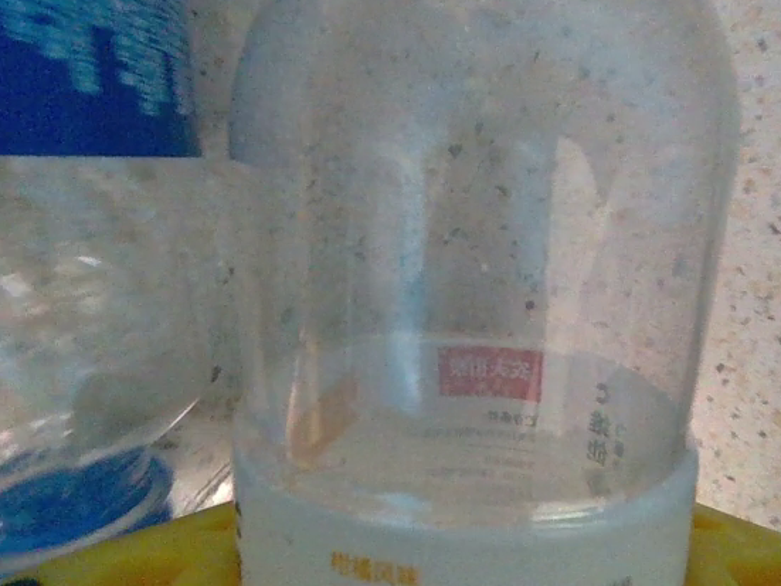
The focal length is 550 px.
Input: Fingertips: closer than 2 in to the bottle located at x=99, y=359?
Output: No
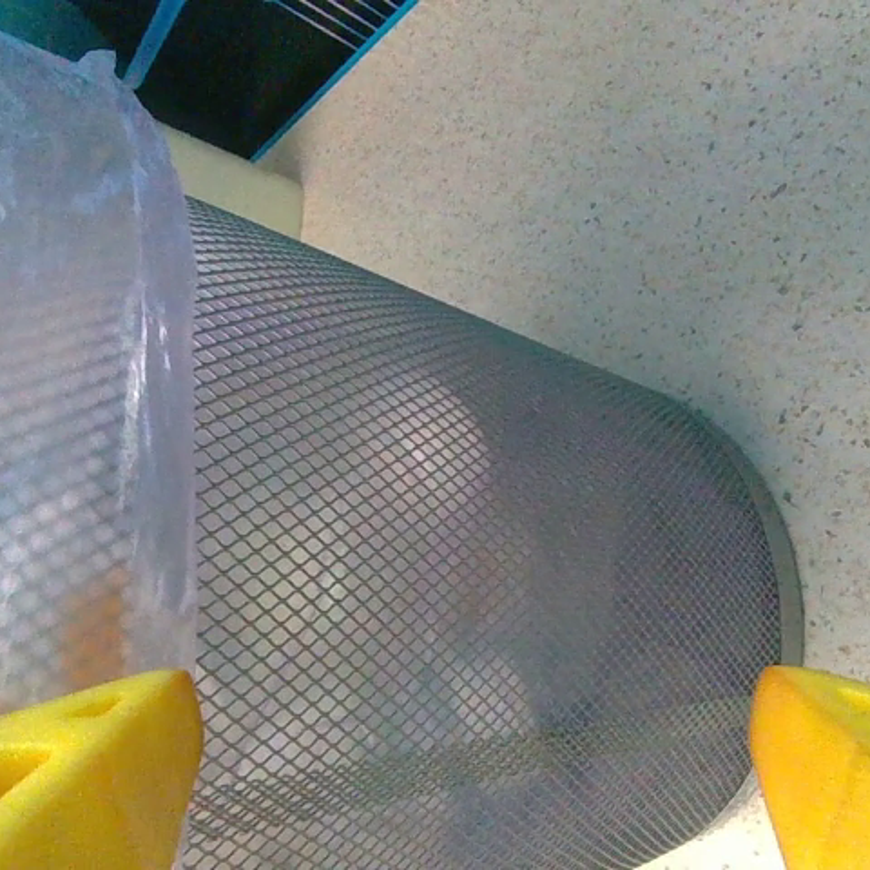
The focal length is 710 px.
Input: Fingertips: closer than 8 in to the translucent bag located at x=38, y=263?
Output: Yes
